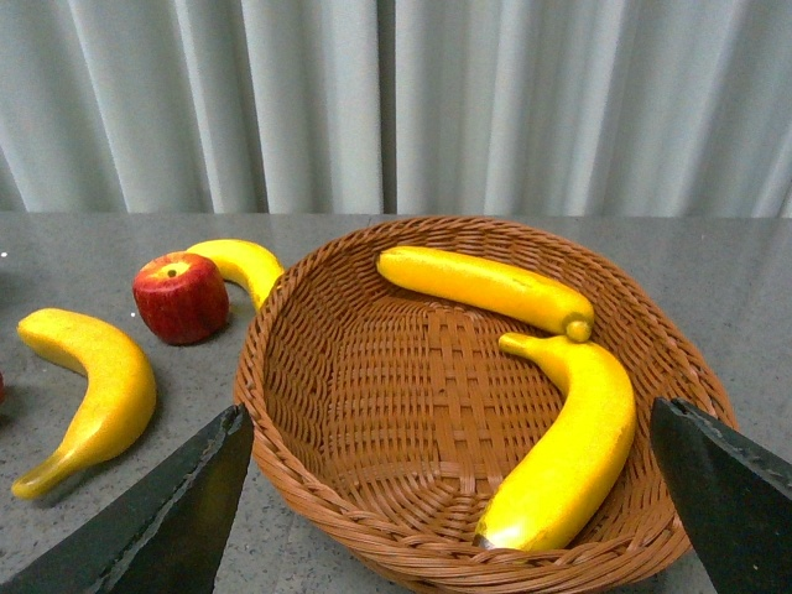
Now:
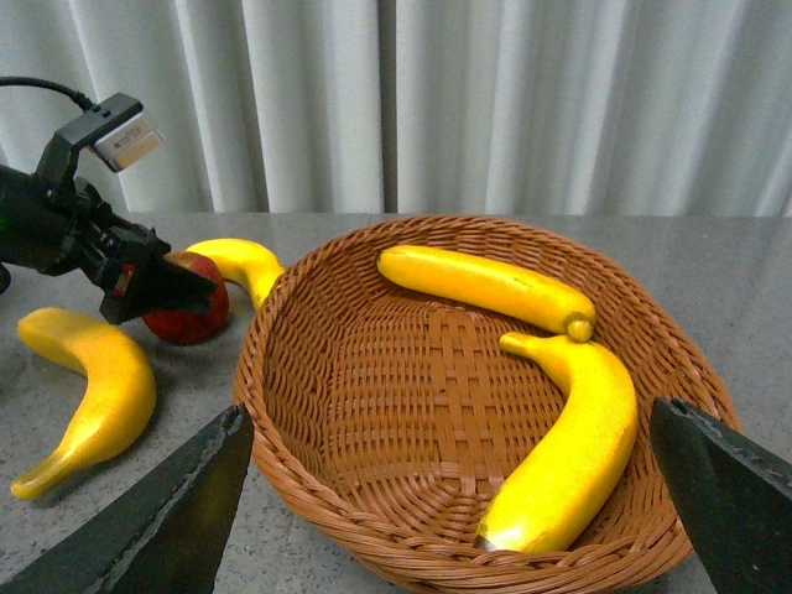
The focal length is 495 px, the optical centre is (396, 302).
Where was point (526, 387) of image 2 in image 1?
[525, 388]
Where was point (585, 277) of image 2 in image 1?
[584, 278]
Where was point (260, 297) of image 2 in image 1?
[260, 298]
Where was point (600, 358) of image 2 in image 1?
[599, 358]
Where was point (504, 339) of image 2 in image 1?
[503, 340]
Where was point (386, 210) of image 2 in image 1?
[386, 211]
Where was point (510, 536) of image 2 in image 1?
[509, 535]
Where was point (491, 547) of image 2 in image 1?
[490, 546]
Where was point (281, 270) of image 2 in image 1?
[281, 271]
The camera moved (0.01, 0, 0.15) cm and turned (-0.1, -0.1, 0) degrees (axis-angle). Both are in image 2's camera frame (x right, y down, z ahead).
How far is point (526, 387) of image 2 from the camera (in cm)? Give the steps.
In image 1: (525, 388)
Lens distortion: small
With the camera's turn undone = (525, 388) rotated by (0.1, 0.1, 0) degrees = (526, 387)
Shift in x = 526 - 526 = 0 px, too small to triangulate
Depth by eye ≈ 32.8 cm
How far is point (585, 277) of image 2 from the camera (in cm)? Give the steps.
In image 1: (584, 278)
Lens distortion: small
With the camera's turn undone = (584, 278) rotated by (0.1, 0.1, 0) degrees = (585, 277)
Shift in x = 585 - 585 = 0 px, too small to triangulate
Depth by eye ≈ 37.8 cm
